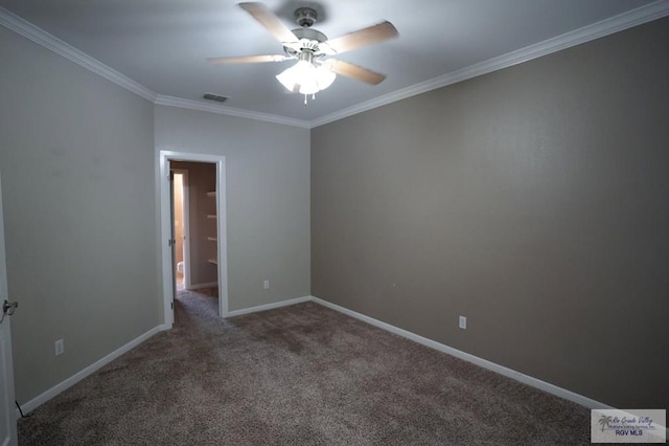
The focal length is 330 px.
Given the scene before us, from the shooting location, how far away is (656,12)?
2.06 m

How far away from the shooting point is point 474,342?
121 inches

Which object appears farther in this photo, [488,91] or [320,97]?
[320,97]

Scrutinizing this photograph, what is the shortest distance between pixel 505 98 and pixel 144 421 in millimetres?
3643

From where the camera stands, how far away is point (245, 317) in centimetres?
434

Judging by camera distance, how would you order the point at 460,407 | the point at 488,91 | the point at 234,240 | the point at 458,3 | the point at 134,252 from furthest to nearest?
the point at 234,240 > the point at 134,252 > the point at 488,91 > the point at 460,407 > the point at 458,3

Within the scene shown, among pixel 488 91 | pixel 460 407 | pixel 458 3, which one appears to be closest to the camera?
pixel 458 3

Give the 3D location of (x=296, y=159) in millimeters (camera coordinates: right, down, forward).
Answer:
(-558, -925, 4887)

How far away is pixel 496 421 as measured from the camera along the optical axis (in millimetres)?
2250

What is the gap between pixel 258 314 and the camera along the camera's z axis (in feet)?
14.6

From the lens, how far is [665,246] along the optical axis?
2.09m

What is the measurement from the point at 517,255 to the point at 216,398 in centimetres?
264

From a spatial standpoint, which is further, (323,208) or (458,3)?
(323,208)

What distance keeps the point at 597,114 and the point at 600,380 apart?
1858 millimetres

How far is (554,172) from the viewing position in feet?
8.33

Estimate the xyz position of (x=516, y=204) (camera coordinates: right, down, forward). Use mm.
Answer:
(1508, -151, 2762)

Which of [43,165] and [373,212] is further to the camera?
[373,212]

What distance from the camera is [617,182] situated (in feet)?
7.41

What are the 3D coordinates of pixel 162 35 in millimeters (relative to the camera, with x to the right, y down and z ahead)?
(-1235, -1348, 2400)

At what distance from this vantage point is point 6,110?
2197mm

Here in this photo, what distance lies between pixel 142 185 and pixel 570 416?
167 inches

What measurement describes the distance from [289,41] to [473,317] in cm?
272

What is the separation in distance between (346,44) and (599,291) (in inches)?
94.0
